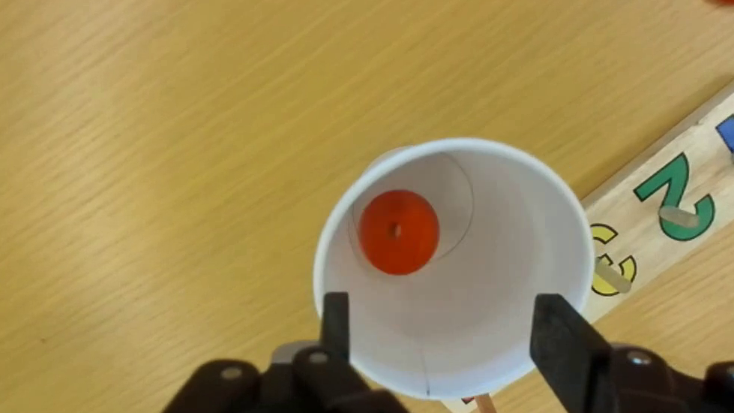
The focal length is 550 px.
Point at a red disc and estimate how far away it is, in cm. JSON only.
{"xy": [411, 248], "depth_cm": 24.9}
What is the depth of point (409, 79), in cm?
26.2
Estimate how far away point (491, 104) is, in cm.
26.6
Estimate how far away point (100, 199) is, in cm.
27.9
